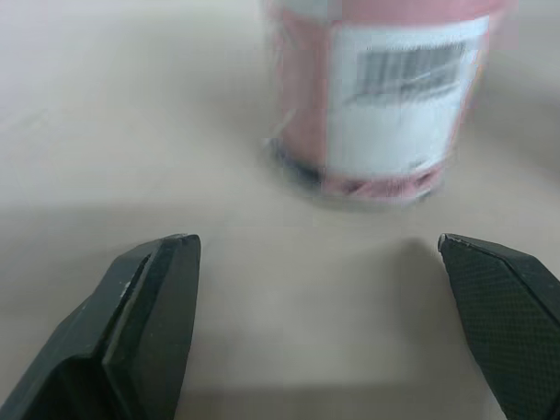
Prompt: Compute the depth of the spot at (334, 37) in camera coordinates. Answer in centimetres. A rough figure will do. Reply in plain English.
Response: Close to 8 cm.

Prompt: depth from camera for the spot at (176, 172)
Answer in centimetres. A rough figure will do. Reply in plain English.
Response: I'd say 12 cm.

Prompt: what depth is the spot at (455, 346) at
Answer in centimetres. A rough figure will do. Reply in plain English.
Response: It's 9 cm away.

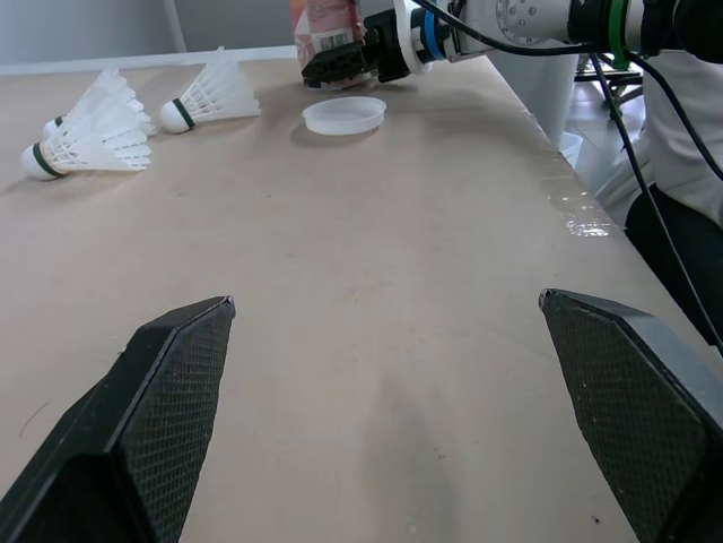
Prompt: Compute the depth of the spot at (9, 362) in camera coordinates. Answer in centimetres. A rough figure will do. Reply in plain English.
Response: Close to 18 cm.

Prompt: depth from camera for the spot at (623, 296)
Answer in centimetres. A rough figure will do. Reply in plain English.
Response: I'd say 19 cm.

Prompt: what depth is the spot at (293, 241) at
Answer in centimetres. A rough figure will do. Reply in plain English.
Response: It's 23 cm away.

